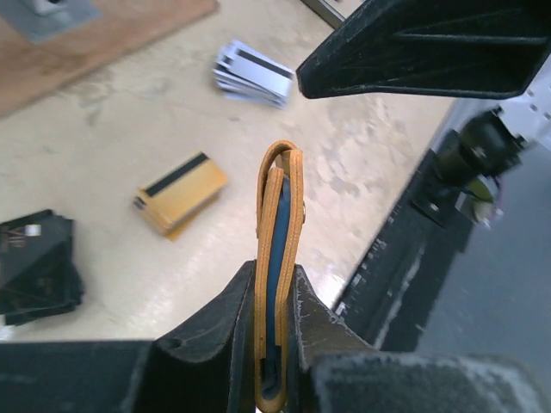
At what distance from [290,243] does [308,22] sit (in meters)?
0.647

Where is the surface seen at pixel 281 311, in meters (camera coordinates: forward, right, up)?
(0.102, 0.002, -0.029)

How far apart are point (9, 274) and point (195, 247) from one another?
0.565 ft

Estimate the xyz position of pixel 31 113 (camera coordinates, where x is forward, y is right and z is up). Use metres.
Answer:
(0.436, -0.279, 0.107)

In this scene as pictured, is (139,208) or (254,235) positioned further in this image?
(254,235)

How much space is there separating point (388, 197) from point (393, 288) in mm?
141

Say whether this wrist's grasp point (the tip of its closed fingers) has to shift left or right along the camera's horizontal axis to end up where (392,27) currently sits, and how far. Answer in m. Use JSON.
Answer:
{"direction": "right", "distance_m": 0.038}

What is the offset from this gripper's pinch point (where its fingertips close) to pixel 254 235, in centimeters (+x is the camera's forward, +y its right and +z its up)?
(31.0, -2.5, -1.0)

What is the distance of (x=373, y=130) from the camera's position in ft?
1.961

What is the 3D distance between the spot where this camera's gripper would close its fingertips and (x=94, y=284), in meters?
0.303

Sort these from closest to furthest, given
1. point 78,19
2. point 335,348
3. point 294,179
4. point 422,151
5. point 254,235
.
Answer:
point 335,348
point 294,179
point 254,235
point 78,19
point 422,151

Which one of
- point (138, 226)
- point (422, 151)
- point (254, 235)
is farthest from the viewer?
point (422, 151)

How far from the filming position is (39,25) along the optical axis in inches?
18.47

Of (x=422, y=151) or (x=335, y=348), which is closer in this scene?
(x=335, y=348)

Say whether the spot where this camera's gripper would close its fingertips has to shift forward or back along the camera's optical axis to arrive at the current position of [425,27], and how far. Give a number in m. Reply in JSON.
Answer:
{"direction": "back", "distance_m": 0.030}

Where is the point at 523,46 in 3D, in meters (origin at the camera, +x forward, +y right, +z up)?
(0.117, 0.082, 0.053)

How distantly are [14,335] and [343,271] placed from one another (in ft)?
1.156

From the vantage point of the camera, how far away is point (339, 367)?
0.032 m

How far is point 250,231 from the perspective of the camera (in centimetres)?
45.9

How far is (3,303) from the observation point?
325mm

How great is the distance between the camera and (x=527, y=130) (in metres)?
0.442

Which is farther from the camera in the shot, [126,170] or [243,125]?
[243,125]

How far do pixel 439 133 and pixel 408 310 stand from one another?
33.4 centimetres

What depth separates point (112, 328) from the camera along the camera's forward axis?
0.371 m

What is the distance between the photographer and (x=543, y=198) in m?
0.652

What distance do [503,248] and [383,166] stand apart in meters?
0.234

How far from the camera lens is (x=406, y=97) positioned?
25.86 inches
